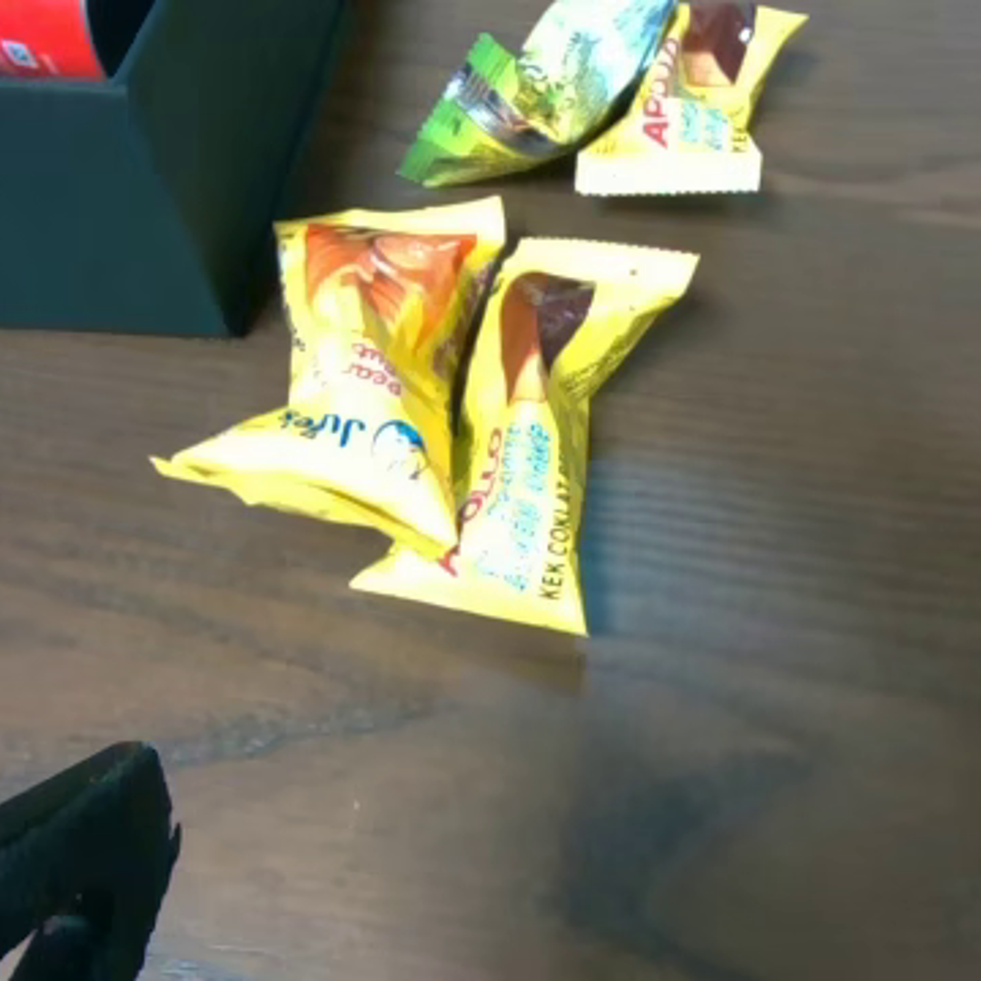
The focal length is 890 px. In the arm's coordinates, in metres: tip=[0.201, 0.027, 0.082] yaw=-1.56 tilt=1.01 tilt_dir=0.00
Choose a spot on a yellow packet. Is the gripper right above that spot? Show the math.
Yellow packet: pixel (339, 459)
Spot straight below the gripper: (571, 927)
Gap right in the picture ≈ -0.050 m
Gap up in the picture ≈ 0.083 m
Picture right, in the arm's axes = (cos(yaw), sin(yaw)) = (cos(-1.56), sin(-1.56)) = (0.011, -1.000)
Picture up, in the arm's axes = (-sin(yaw), cos(yaw)) = (1.000, 0.011)
Move = gap right · picture right + gap up · picture up = -0.050 · (0.011, -1.000) + 0.083 · (1.000, 0.011) = (0.082, 0.051) m
Goal = tip + move = (0.201, 0.027) + (0.082, 0.051) = (0.283, 0.078) m
Distance to move = √(0.082² + 0.051²) = 0.097 m
Lined up (within 0.02 m)? 0.097 ≥ 0.02, so no
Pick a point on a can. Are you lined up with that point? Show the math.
Can: pixel (20, 39)
Spot straight below the gripper: (571, 927)
Gap right in the picture ≈ -0.130 m
Gap up in the picture ≈ 0.171 m
Picture right, in the arm's axes = (cos(yaw), sin(yaw)) = (cos(-1.56), sin(-1.56)) = (0.011, -1.000)
Picture up, in the arm's axes = (-sin(yaw), cos(yaw)) = (1.000, 0.011)
Move = gap right · picture right + gap up · picture up = -0.130 · (0.011, -1.000) + 0.171 · (1.000, 0.011) = (0.170, 0.132) m
Goal = tip + move = (0.201, 0.027) + (0.170, 0.132) = (0.371, 0.159) m
Distance to move = √(0.170² + 0.132²) = 0.215 m
Lined up (within 0.02 m)? 0.215 ≥ 0.02, so no
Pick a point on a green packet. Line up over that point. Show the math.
Green packet: pixel (521, 107)
Spot straight below the gripper: (571, 927)
Gap right in the picture ≈ -0.019 m
Gap up in the picture ≈ 0.211 m
Picture right, in the arm's axes = (cos(yaw), sin(yaw)) = (cos(-1.56), sin(-1.56)) = (0.011, -1.000)
Picture up, in the arm's axes = (-sin(yaw), cos(yaw)) = (1.000, 0.011)
Move = gap right · picture right + gap up · picture up = -0.019 · (0.011, -1.000) + 0.211 · (1.000, 0.011) = (0.211, 0.021) m
Goal = tip + move = (0.201, 0.027) + (0.211, 0.021) = (0.412, 0.048) m
Distance to move = √(0.211² + 0.021²) = 0.212 m
Lined up to begin with (within 0.02 m)? 0.212 ≥ 0.02, so no
